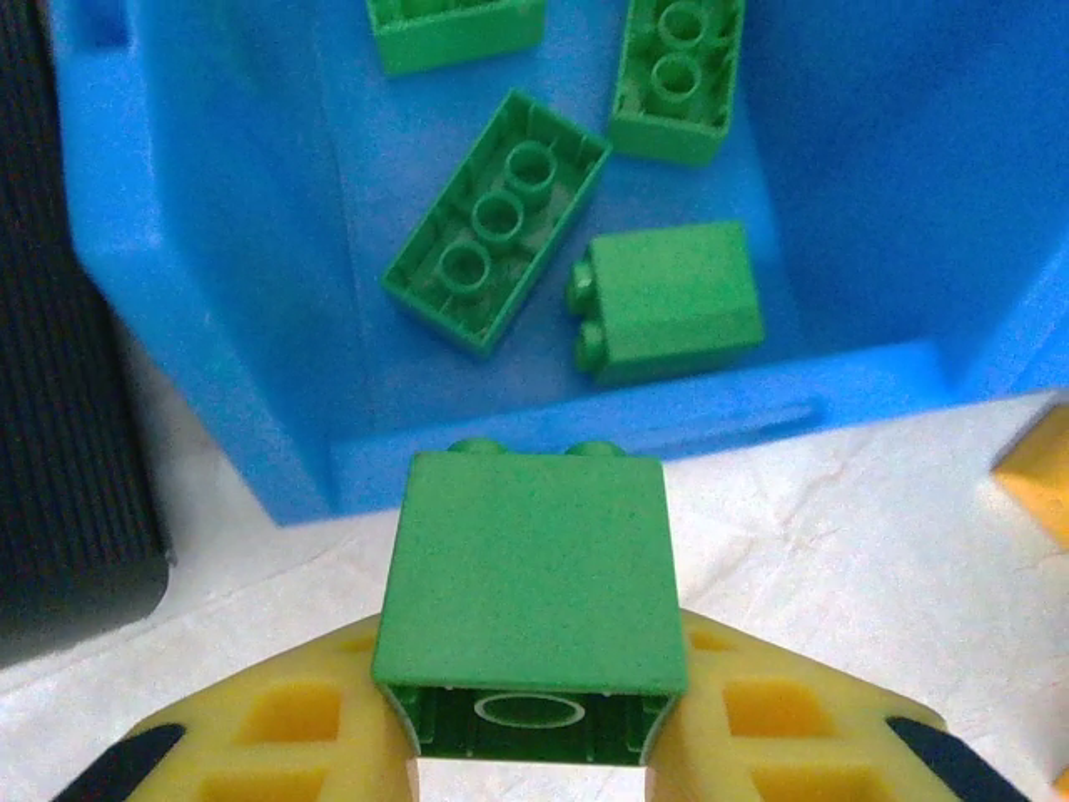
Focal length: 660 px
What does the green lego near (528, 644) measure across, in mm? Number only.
32

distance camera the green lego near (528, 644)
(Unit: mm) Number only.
68

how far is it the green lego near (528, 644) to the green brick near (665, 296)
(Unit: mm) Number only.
107

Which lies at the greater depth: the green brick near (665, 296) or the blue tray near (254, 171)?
green brick

